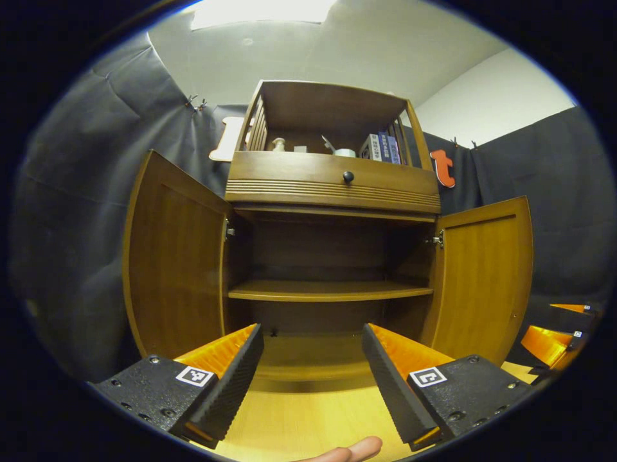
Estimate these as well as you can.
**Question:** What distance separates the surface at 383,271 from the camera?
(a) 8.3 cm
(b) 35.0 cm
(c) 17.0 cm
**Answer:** c

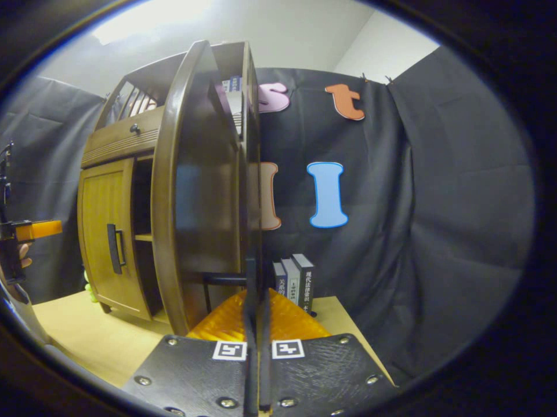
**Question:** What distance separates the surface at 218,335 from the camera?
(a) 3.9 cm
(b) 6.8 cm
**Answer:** b

